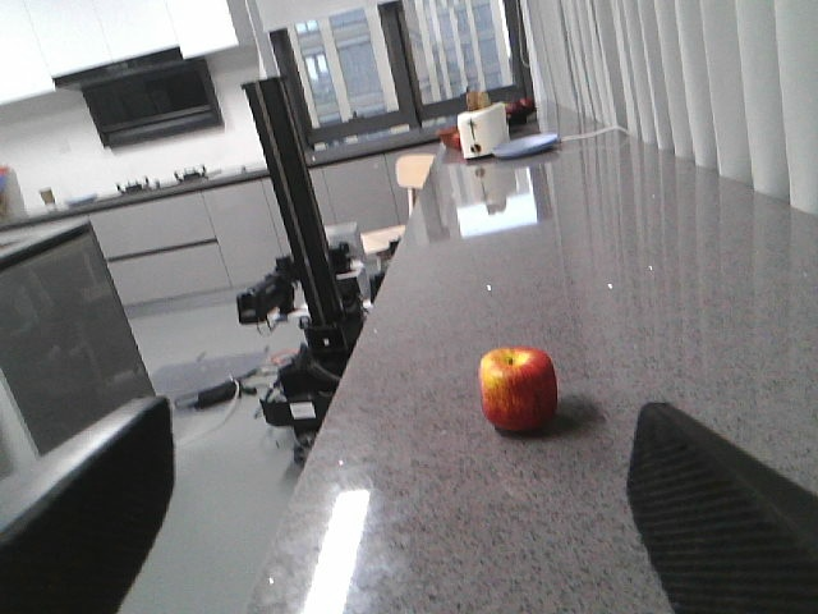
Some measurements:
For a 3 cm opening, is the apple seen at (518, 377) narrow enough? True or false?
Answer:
false
